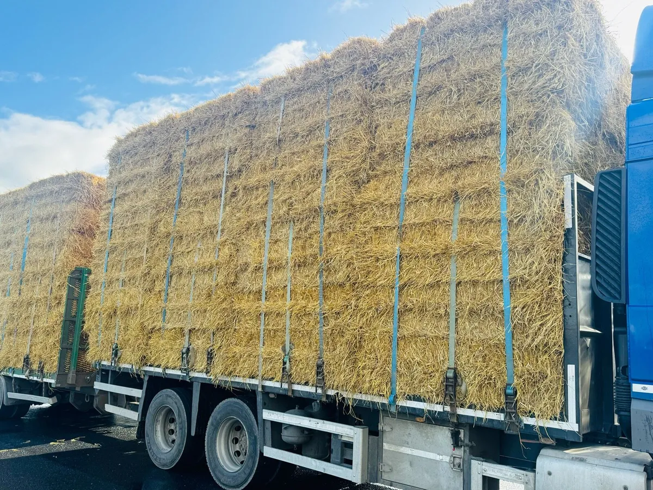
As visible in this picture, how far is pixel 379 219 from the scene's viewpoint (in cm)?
575

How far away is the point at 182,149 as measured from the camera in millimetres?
8930

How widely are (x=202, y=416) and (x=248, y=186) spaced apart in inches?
131

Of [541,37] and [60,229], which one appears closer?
[541,37]

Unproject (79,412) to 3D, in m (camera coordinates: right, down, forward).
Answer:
(-6.34, 4.30, 14.03)

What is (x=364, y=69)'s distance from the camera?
21.3ft

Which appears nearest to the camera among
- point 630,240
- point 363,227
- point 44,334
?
point 630,240

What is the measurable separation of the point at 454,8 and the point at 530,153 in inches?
78.8

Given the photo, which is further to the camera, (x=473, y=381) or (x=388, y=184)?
(x=388, y=184)

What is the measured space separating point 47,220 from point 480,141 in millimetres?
10334

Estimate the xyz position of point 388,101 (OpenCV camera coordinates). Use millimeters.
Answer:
(695, -1599, 6102)

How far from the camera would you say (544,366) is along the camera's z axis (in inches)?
172

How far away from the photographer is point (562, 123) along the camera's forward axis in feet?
15.3

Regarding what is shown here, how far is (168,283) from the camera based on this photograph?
839cm

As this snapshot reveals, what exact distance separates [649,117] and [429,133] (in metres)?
1.97

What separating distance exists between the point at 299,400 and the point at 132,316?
362cm

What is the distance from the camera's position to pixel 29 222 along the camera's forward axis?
41.2 ft

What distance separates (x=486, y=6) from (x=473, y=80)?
750 mm

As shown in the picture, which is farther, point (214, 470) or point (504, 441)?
point (214, 470)

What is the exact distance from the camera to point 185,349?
305 inches

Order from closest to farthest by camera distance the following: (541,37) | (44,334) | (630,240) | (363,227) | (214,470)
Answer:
1. (630,240)
2. (541,37)
3. (363,227)
4. (214,470)
5. (44,334)

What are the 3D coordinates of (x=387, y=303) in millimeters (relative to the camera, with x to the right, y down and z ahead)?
(614, 587, 5488)

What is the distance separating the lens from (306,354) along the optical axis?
245 inches
